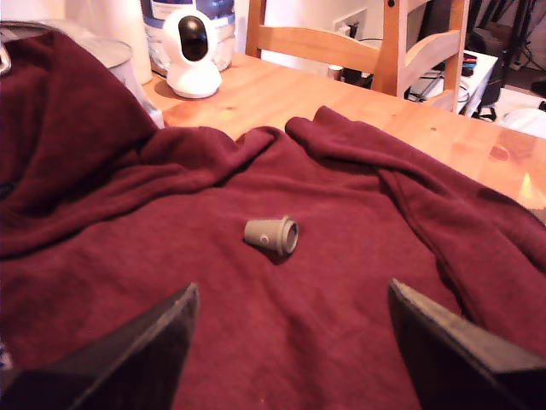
the spot at pixel (333,41) vs the desk at pixel (359,102), which is further away The more distant is the spot at pixel (333,41).
Guess how far the spot at pixel (527,52) is from the lens. Answer in mm. Depth: 2739 mm.
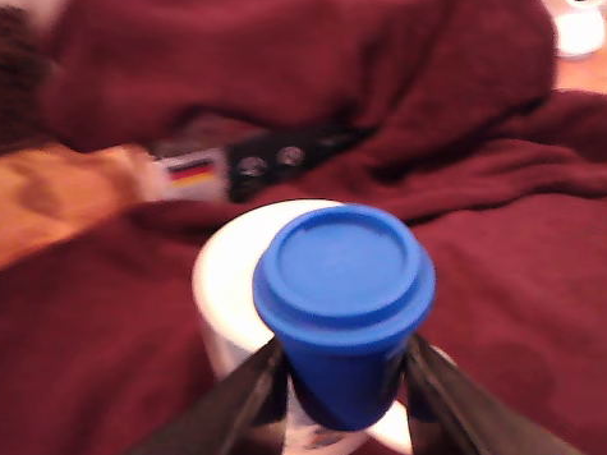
the spot at pixel (95,398) vs the spot at pixel (125,242), which is further away The more distant is the spot at pixel (125,242).
Guess how far the white coffee cup at pixel (242,295) is from the lens. Answer in mm. Depth: 207 mm.
